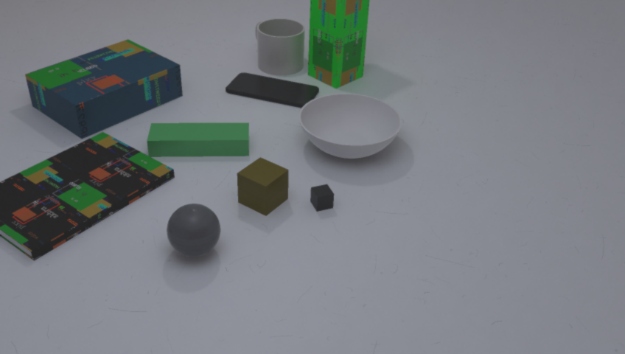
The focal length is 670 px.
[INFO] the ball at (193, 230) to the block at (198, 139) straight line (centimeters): 24.7
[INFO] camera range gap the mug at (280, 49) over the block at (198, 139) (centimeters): 21.8
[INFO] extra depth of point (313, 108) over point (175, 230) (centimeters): 28.0
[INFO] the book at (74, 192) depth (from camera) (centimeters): 92.9
